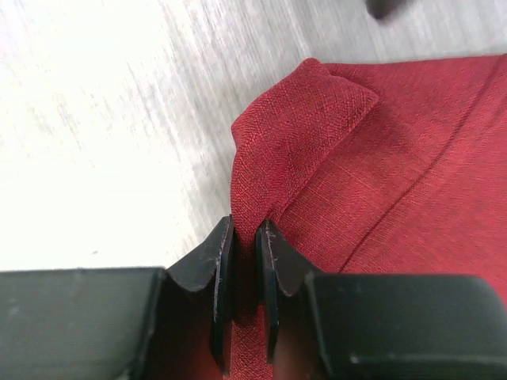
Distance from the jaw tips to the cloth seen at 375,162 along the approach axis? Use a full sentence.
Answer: Along where the gripper points, the separation between its tips and the cloth seen at 375,162 is 3.6 centimeters.
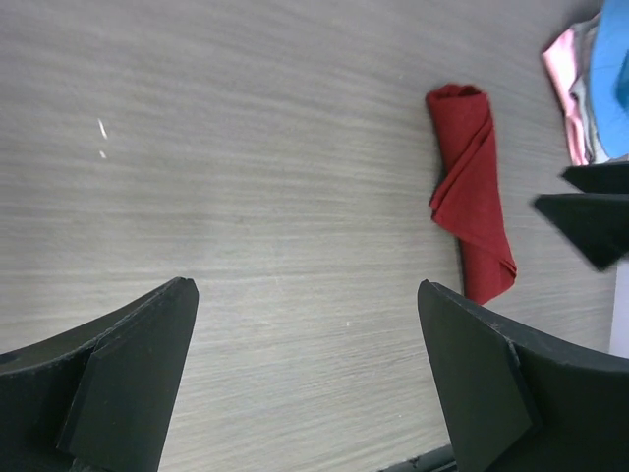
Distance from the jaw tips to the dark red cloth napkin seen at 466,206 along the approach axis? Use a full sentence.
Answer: Along where the gripper points, the separation between its tips and the dark red cloth napkin seen at 466,206 is 23.0 centimeters.
